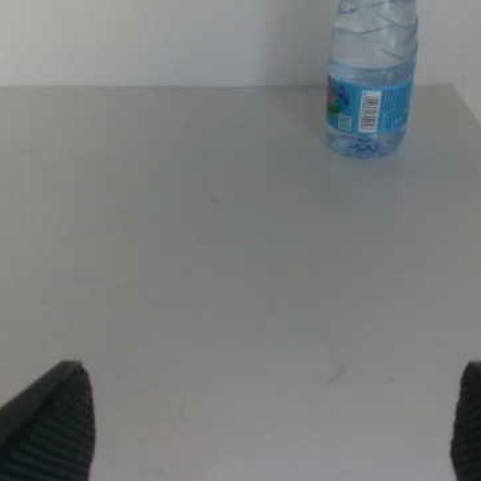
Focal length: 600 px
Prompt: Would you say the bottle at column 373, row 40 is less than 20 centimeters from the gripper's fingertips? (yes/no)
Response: No.

